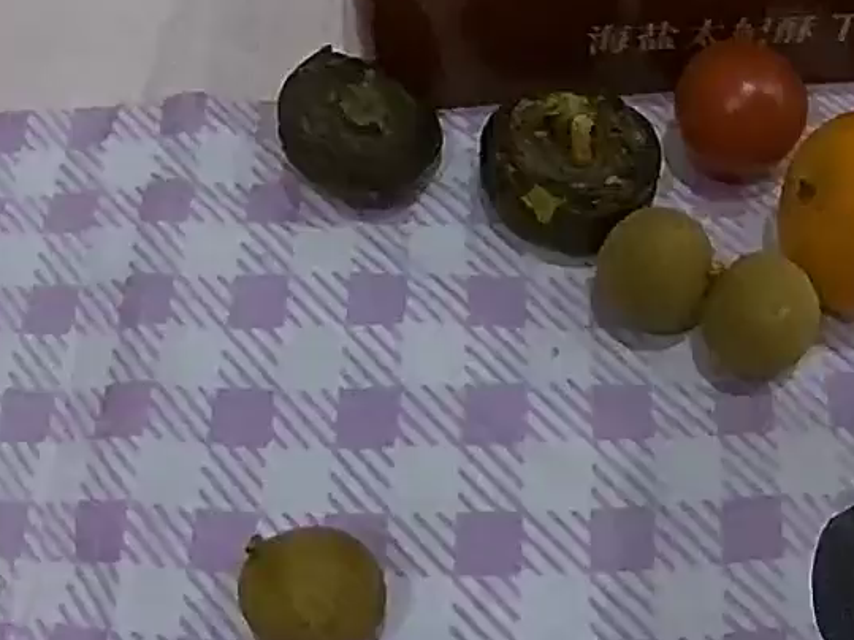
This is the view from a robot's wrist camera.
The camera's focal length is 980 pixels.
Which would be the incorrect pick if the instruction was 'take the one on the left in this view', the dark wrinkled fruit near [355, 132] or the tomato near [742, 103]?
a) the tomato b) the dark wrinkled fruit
a) the tomato
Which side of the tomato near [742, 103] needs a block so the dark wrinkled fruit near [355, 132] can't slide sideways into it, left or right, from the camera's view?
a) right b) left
b) left
